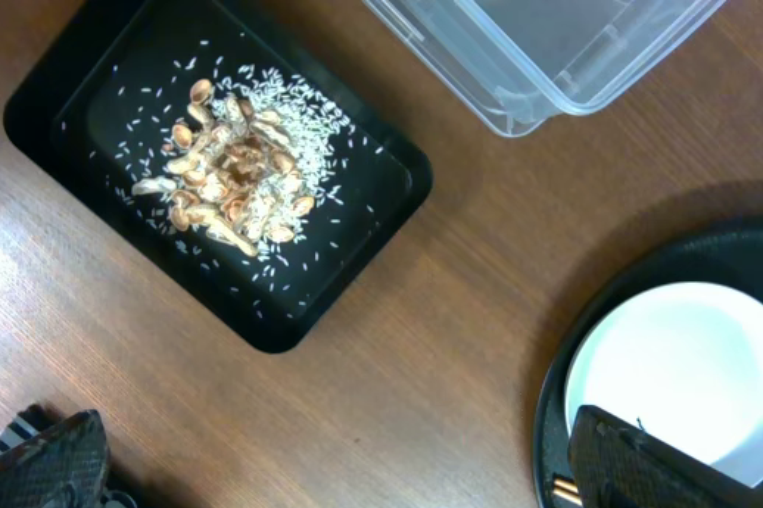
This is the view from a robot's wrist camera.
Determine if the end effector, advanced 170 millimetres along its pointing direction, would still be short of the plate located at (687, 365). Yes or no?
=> yes
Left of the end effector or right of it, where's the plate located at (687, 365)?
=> right
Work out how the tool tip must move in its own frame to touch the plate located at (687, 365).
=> right: 273 millimetres, down: 164 millimetres, forward: 233 millimetres
